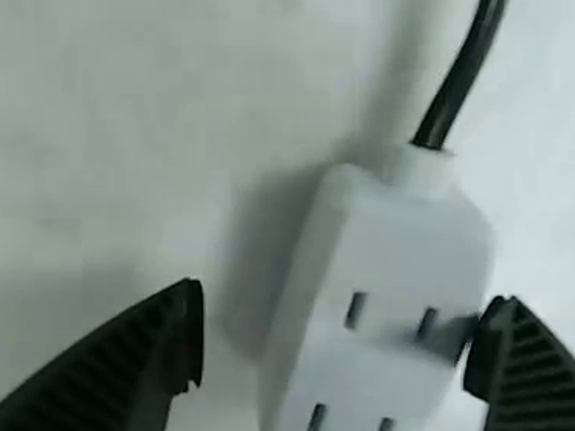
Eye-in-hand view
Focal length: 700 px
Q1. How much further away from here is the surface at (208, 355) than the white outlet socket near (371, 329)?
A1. 2.6 cm farther.

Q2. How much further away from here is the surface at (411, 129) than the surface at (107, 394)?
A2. 2.7 cm farther.

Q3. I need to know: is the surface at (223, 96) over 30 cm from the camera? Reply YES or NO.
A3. NO

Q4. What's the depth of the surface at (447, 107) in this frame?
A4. Depth: 11.5 cm.

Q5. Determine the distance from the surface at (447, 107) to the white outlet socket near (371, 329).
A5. Somewhere around 3.9 cm.

